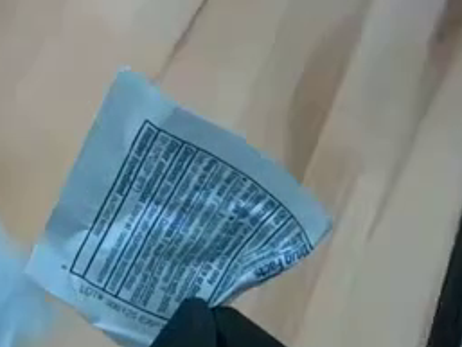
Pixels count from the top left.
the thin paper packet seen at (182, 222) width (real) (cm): 4
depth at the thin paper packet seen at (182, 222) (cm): 10
